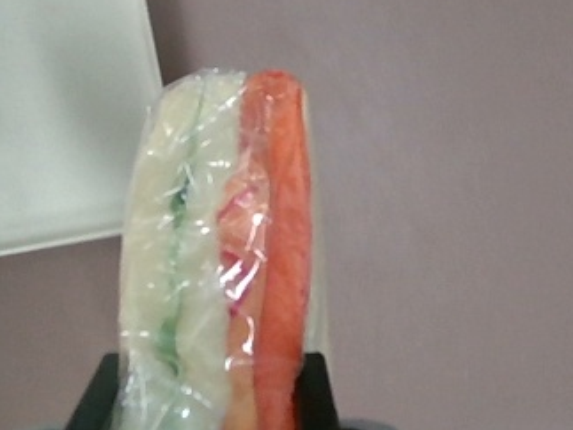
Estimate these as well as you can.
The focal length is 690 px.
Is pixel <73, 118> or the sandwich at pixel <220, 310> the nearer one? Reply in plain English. Out of pixel <73, 118> and the sandwich at pixel <220, 310>, closest to the camera is the sandwich at pixel <220, 310>.
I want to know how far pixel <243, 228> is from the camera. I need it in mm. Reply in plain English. Looking through the camera, pixel <243, 228> is about 151 millimeters away.
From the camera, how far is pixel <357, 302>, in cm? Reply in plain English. From where the picture was taken, pixel <357, 302> is about 49 centimeters away.
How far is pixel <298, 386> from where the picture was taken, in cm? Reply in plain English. The camera is separated from pixel <298, 386> by 14 centimeters.
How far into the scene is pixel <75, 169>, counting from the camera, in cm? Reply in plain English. Looking through the camera, pixel <75, 169> is about 45 centimeters away.
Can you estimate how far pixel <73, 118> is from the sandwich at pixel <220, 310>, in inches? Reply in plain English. From the sandwich at pixel <220, 310> to pixel <73, 118> it is 13 inches.
